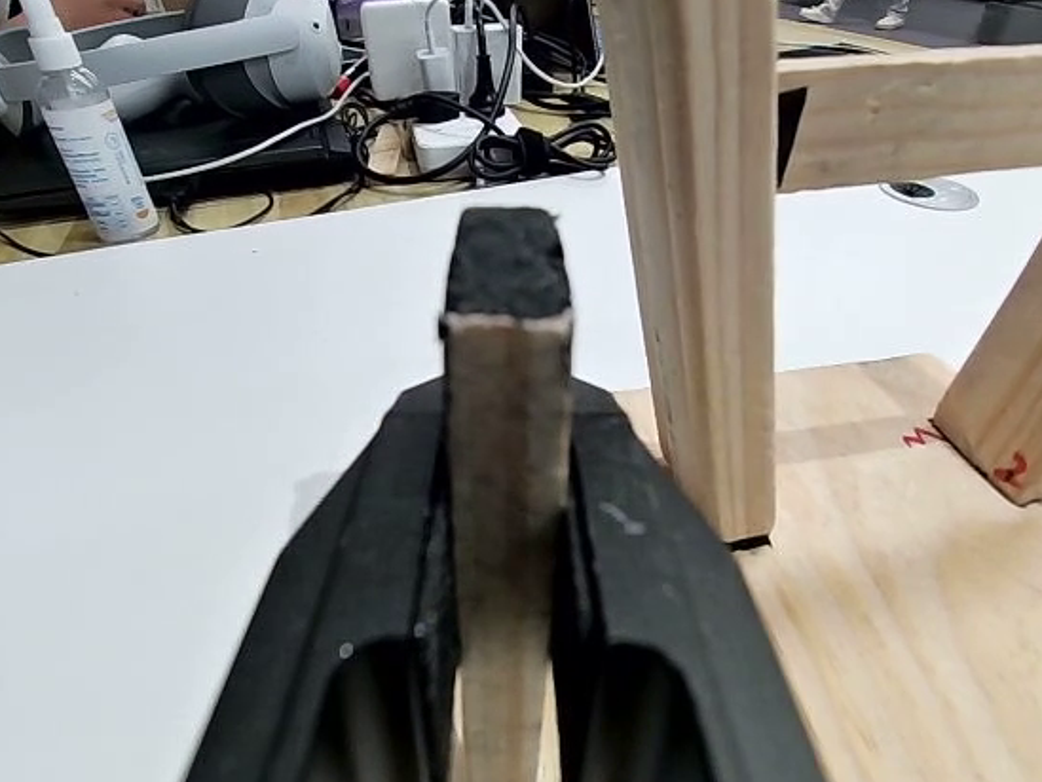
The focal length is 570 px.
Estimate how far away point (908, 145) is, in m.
0.117
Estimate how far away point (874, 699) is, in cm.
12.7
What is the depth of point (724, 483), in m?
0.139
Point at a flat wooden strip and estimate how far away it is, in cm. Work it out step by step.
Position in the image: (505, 526)
Endpoints: (450, 510), (562, 510)
Size in the image = 562 - 450 = 112 px
Real size ~ 1.2 cm
Depth = focal length * real size / size in the image = 570 * 1.2 / 112 = 6.1 cm
